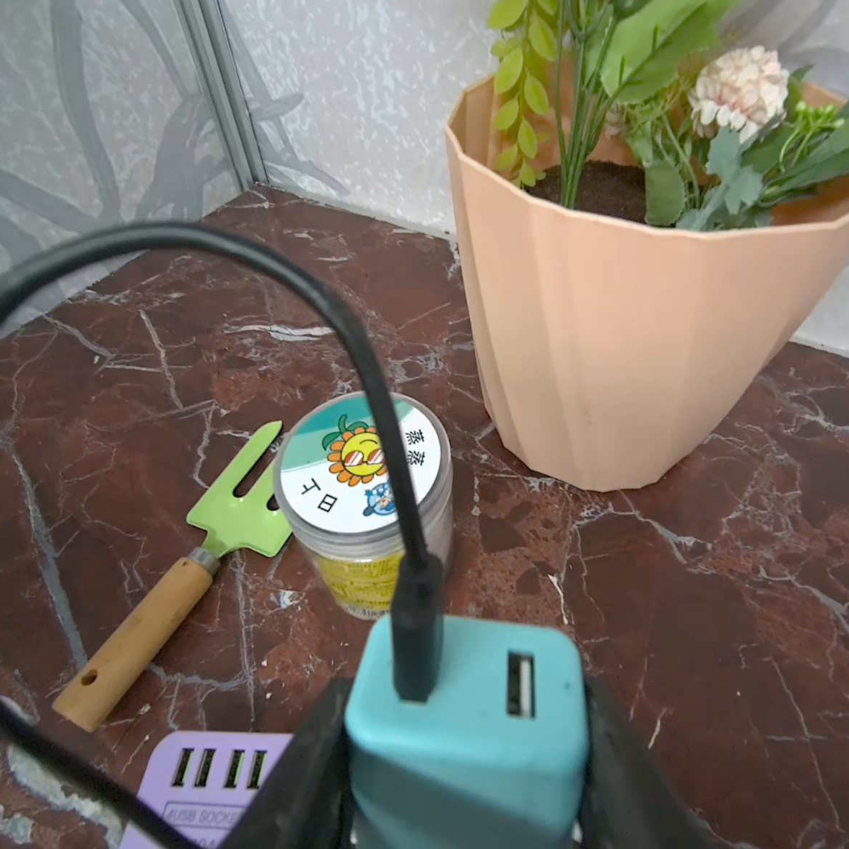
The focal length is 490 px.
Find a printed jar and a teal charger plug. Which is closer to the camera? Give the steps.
Printed jar: at (333, 492), depth ≈ 21.9 cm
Teal charger plug: at (468, 766), depth ≈ 7.4 cm
Comparison: 7.4 < 21.9
Closer to the camera: teal charger plug
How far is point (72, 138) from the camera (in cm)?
47.6
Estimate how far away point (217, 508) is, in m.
0.31
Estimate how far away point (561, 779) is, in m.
0.07
